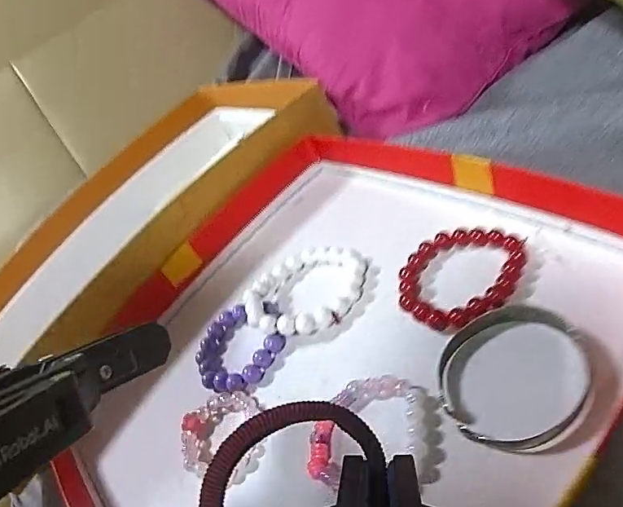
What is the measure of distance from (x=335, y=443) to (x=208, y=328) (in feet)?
0.41

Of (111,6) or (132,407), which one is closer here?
(132,407)

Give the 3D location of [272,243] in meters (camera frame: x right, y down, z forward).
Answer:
(-0.025, -0.007, 0.322)

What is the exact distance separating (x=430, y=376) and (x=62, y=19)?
0.60 m

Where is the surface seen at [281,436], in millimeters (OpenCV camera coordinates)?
(-14, 79, 207)

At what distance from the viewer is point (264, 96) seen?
415 millimetres

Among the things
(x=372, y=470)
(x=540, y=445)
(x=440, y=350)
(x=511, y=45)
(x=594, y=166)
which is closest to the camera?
(x=372, y=470)

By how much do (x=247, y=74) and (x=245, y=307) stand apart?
0.37 meters

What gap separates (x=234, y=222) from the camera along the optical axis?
335 mm

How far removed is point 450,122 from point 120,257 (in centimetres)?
23.0

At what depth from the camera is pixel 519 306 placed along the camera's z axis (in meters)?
0.19

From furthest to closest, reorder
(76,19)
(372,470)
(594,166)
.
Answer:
(76,19) → (594,166) → (372,470)

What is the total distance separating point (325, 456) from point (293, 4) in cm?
36.6

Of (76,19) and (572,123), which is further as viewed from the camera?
(76,19)

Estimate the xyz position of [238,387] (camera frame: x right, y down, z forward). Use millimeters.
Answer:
(-37, 64, 237)

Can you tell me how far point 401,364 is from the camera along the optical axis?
0.21 metres

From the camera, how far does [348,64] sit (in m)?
0.37

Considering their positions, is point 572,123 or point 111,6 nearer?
point 572,123

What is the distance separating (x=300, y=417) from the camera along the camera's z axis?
4.66 inches

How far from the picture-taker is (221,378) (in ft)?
0.80

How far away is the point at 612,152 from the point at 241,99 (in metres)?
0.32

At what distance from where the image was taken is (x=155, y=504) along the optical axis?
21.4 cm

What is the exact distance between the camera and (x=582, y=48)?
1.143 feet
